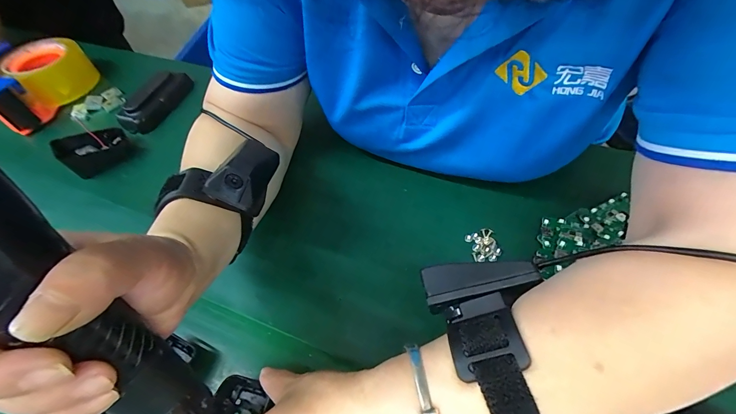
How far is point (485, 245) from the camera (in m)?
0.295
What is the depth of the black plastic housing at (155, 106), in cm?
43.9
